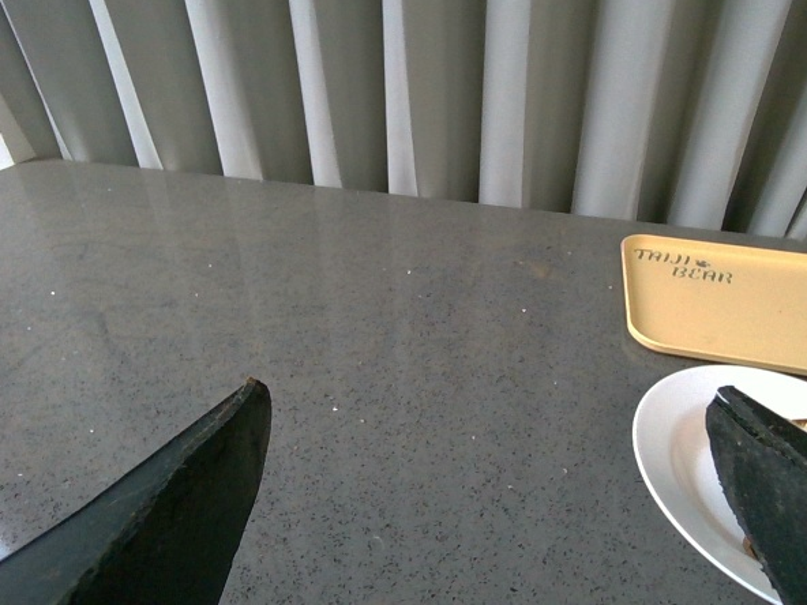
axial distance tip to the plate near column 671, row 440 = 197mm.
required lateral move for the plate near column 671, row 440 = Right.
